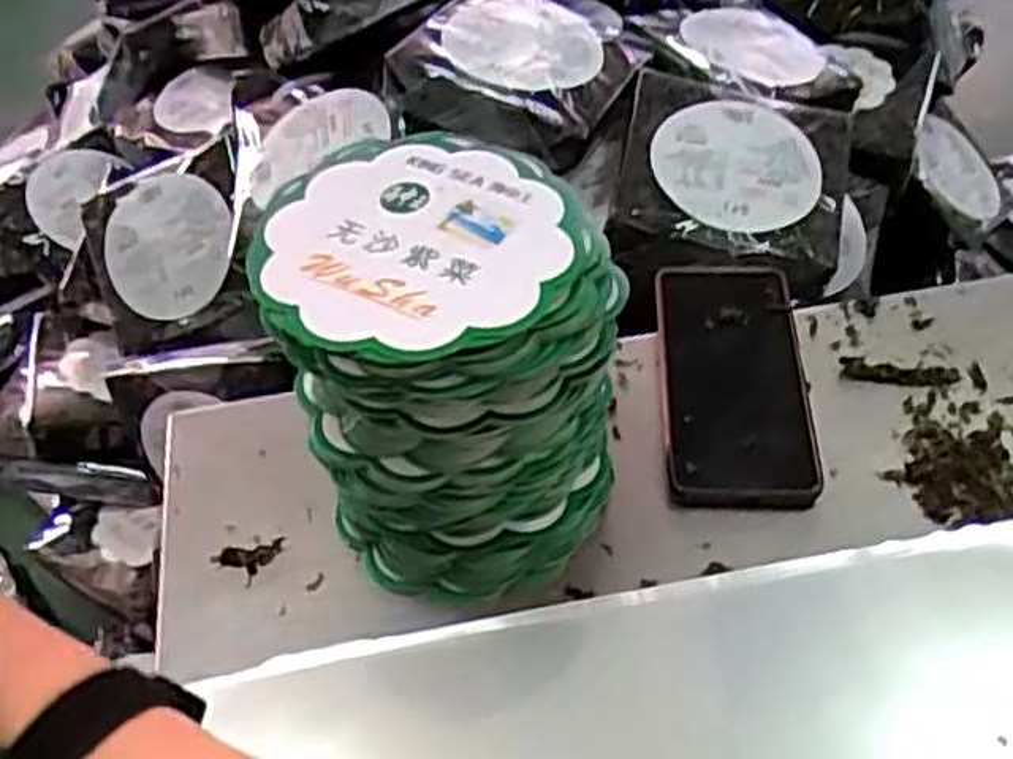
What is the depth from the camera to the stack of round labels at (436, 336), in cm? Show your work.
Edge pixels: (436, 130), (436, 597)
True size parallel to the image plane ~ 22.2 cm
Apparent size = 597 - 130 = 467 px
Focal length ~ 1050 px
Distance from the camera = focal length * true size / apparent size = 1050 * 22.2 / 467 = 49.9 cm
